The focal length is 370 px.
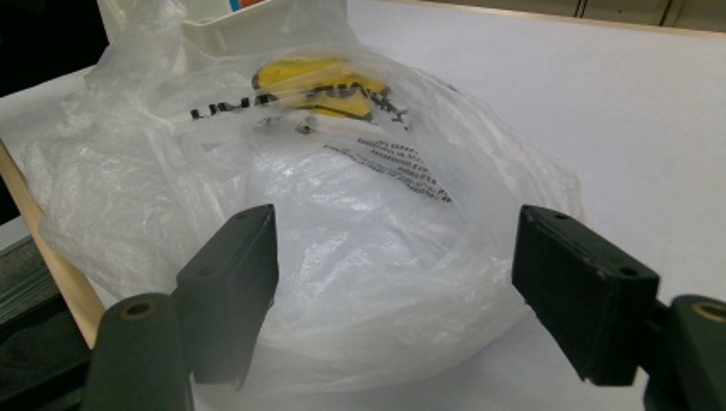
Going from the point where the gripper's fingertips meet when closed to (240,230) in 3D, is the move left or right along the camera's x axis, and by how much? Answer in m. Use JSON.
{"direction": "left", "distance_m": 0.037}

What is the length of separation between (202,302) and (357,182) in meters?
0.18

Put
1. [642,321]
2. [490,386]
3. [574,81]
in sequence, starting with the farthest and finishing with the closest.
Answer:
[574,81] > [490,386] > [642,321]

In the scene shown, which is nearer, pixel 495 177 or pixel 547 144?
pixel 495 177

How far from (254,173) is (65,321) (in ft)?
0.85

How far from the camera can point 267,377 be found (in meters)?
0.16

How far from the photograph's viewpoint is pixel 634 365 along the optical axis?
0.229 ft

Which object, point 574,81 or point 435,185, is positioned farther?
point 574,81

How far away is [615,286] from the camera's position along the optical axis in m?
0.07

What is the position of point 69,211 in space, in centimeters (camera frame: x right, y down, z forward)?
(-15.8, 0.4, 19.9)

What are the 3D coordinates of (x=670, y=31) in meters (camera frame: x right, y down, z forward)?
(0.298, -0.168, 0.358)

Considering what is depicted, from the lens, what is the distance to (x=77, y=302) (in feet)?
0.75

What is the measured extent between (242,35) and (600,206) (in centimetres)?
31.4

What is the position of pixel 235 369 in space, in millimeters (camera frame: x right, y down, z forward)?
(-26, 33, 75)

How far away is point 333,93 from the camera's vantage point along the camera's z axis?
0.27 metres

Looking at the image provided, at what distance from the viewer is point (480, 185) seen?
163 mm

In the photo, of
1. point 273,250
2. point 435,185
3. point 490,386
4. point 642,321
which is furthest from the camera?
point 435,185

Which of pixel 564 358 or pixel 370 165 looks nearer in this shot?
pixel 564 358

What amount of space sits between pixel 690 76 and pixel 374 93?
26.4 centimetres

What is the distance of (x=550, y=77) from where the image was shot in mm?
325

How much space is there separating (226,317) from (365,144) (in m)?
0.20

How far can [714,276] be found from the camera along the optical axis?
0.562 ft

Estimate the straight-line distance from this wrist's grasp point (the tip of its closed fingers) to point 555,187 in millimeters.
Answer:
58

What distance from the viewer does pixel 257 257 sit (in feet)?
0.28

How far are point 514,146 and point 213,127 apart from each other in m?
0.22

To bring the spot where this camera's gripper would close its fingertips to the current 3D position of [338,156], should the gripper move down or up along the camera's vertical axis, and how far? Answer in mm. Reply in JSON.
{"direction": "up", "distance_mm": 41}

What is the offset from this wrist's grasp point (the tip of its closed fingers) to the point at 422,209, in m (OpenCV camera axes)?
(0.026, -0.004, 0.104)
